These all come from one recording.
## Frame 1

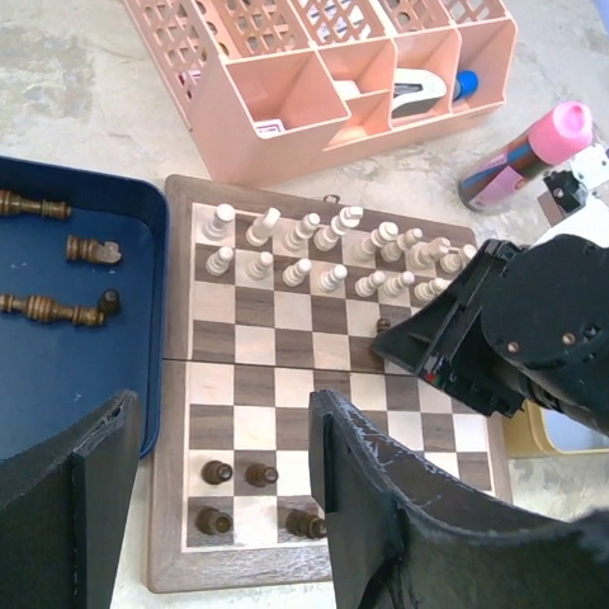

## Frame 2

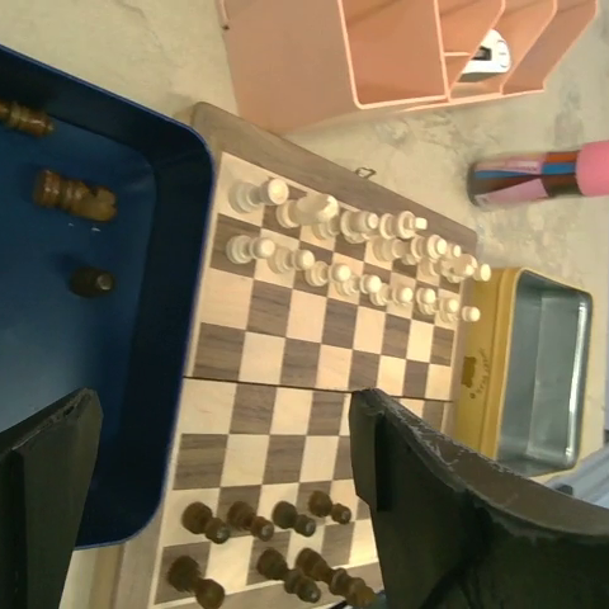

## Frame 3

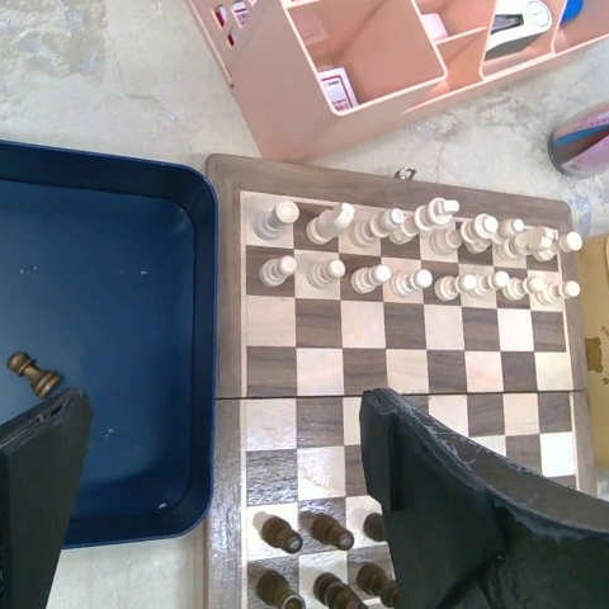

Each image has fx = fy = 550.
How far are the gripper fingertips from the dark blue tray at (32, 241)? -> 202 mm
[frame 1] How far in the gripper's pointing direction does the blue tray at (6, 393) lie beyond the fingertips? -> 113 mm
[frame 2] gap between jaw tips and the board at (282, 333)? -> 177 mm
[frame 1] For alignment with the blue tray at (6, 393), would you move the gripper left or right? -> left
